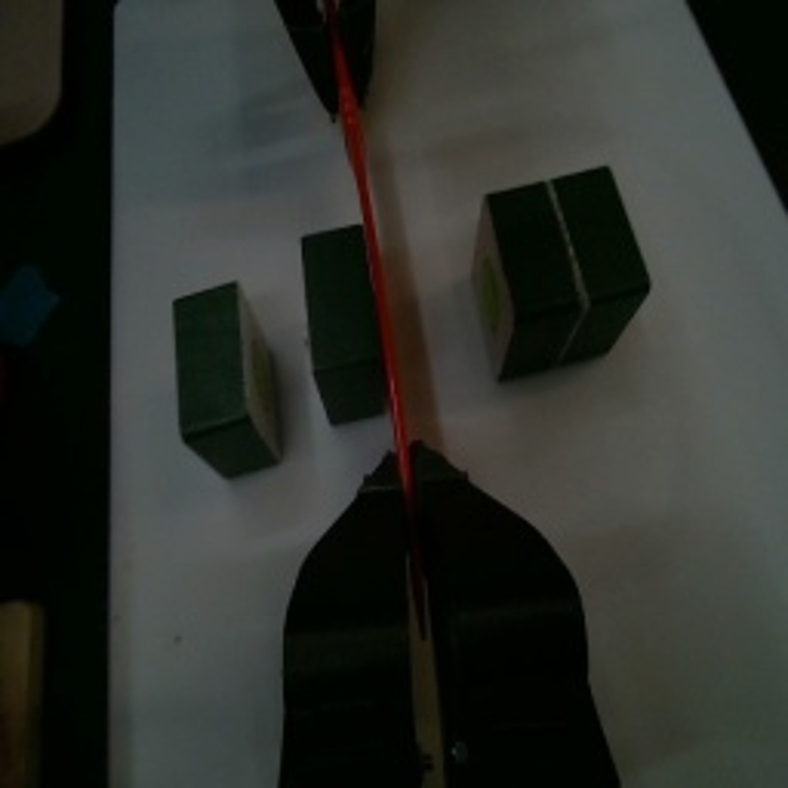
[request] Which way does the single block at (340, 324) slide in the picture if it's pulled away from the double block at (558, 272), right or left?
[reply] left
[request] From the camera's viewpoint, should the double block at (558, 272) be moved left or right to close the sideways gap to the single block at (340, 324)?
[reply] left
